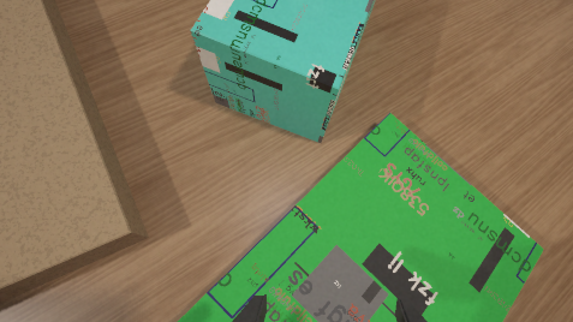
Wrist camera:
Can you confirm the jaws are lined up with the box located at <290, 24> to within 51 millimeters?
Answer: no
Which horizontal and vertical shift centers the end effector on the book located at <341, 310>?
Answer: right by 8 millimeters; down by 58 millimeters
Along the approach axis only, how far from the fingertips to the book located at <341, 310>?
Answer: approx. 63 millimeters
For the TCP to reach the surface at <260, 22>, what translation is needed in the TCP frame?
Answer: left by 44 millimeters; up by 121 millimeters; forward by 109 millimeters
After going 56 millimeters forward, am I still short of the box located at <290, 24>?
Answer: yes
